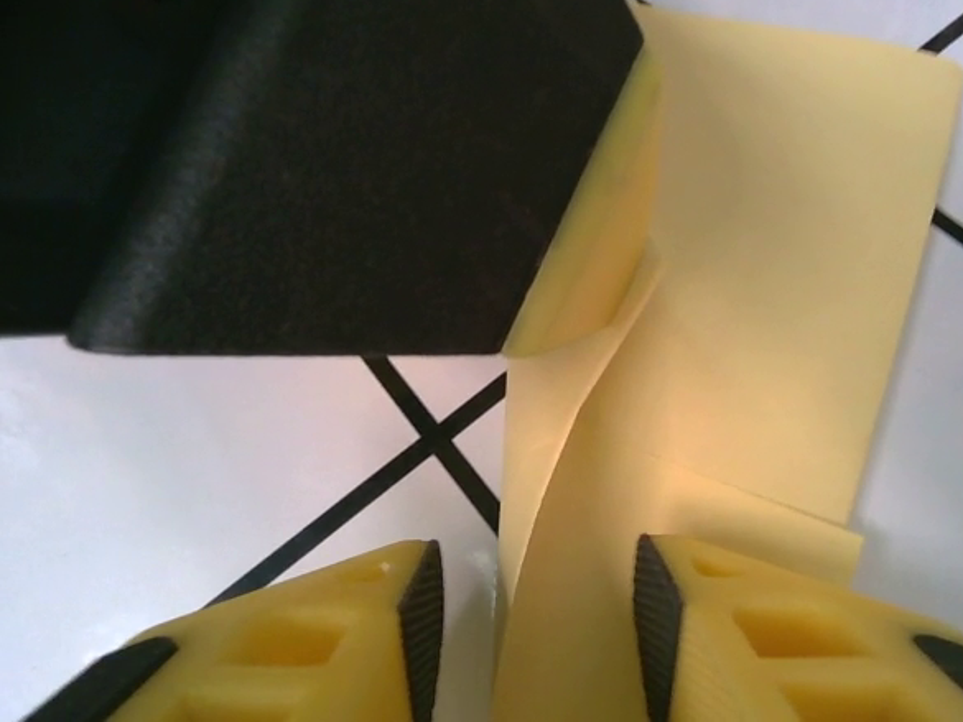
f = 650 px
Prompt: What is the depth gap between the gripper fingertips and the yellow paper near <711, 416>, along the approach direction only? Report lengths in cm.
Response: Close to 2.7 centimeters.

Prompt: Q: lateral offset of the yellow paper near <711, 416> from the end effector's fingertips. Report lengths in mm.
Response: Looks like 30 millimeters to the right.

